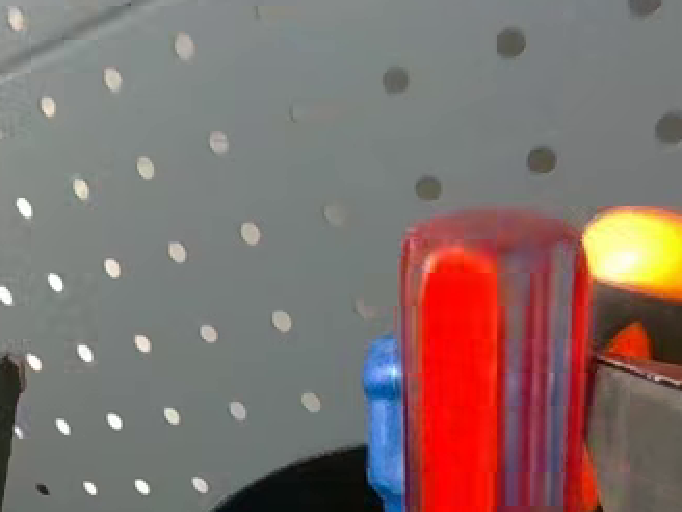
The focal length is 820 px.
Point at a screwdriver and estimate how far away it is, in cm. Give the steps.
Position in the image: (495, 286)
Opposite edges: (406, 482), (579, 482)
Apparent span = 579 - 406 = 173 px
Physical span ≈ 2.1 cm
Distance = focal length * physical span / apparent span = 820 * 2.1 / 173 = 10.0 cm
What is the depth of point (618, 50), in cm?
16.8
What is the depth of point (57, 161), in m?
0.247
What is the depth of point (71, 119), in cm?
23.9
